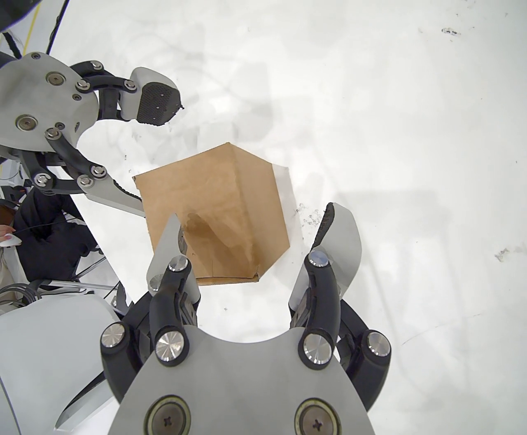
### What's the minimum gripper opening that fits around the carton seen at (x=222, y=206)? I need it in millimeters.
Somewhere near 83 mm.

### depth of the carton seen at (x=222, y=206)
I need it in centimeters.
It's about 12.0 cm away.

